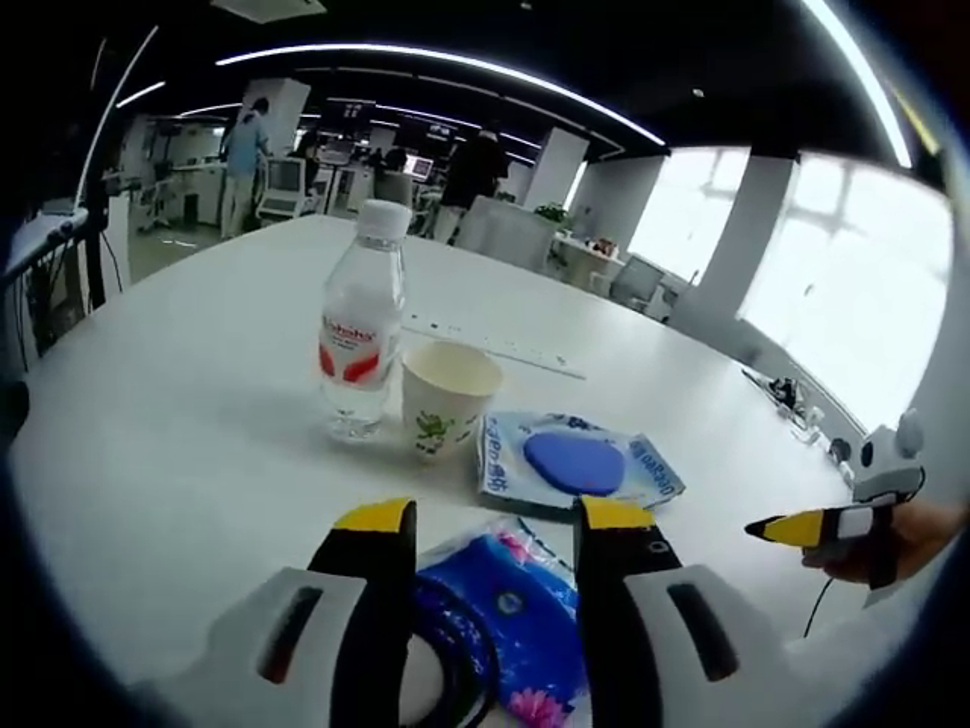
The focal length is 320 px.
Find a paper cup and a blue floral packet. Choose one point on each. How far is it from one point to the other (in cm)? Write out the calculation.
Paper cup: pixel (444, 398), depth ≈ 20.1 cm
Blue floral packet: pixel (506, 610), depth ≈ 13.8 cm
Difference across the image ≈ 12.1 cm
Depth difference = 20.1 - 13.8 = 6.3 cm
Total distance = sqrt(difference across the image^2 + depth difference^2) = sqrt(12.1^2 + 6.3^2) = 13.6 cm
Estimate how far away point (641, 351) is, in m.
0.688
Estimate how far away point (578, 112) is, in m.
3.773
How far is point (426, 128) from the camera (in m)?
2.554
